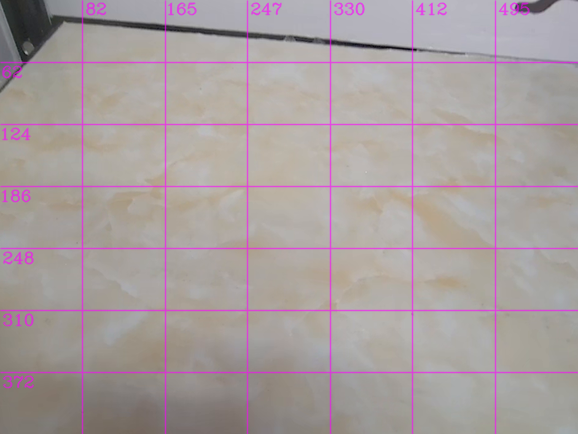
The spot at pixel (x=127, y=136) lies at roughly 11 in from the camera.
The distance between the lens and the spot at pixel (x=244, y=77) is 13 in.
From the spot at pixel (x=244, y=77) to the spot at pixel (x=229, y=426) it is 10 in.
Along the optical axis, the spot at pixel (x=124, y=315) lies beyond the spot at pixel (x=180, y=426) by 1 in.
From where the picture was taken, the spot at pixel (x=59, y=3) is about 16 in away.
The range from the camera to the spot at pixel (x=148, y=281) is 8 in.
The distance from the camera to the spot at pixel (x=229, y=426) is 6 in.
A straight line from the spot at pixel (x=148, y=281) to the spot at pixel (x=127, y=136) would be 5 in long.
